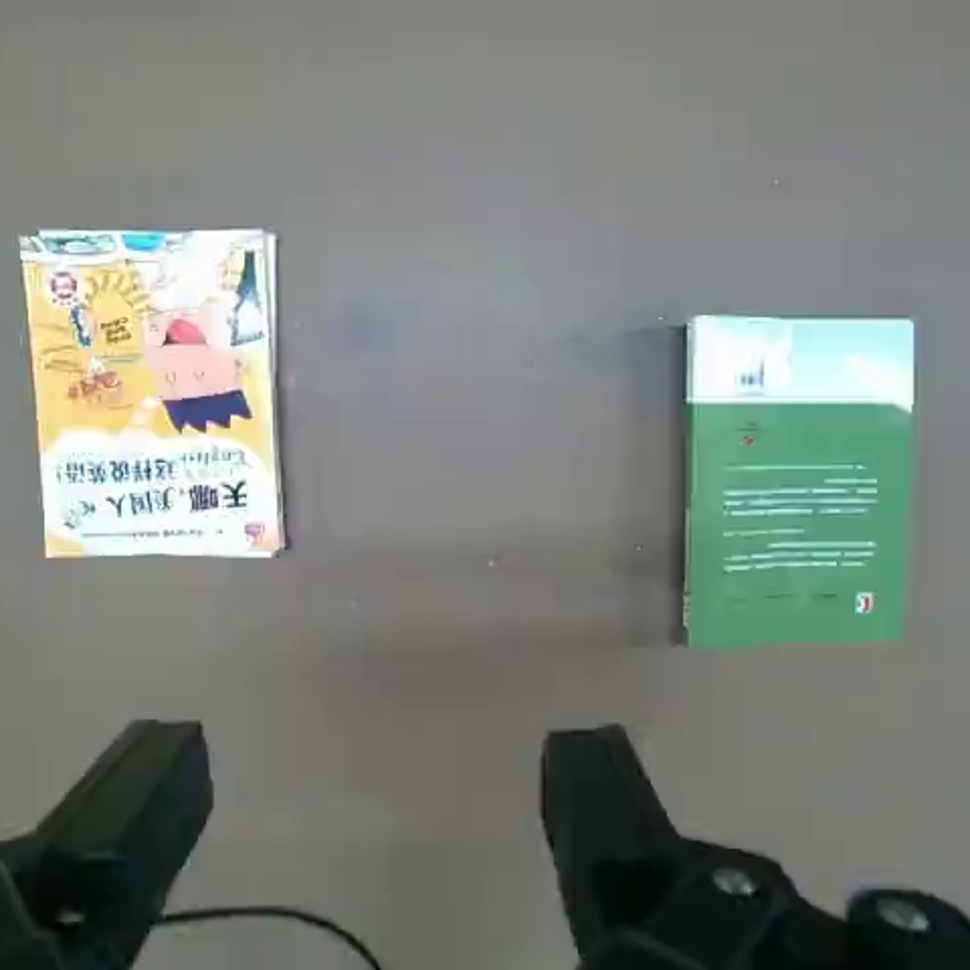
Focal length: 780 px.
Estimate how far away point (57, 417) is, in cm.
56.8
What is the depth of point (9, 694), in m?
0.620
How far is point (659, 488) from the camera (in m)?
0.595
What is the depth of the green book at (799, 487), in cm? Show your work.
True size: about 23.6 cm
Opposite edges: (799, 640), (801, 321)
Size in pixels = sqrt((801 - 799)^2 + (640 - 321)^2) = 319 px
Depth = focal length * true size / size in pixels = 780 * 23.6 / 319 = 57.7 cm
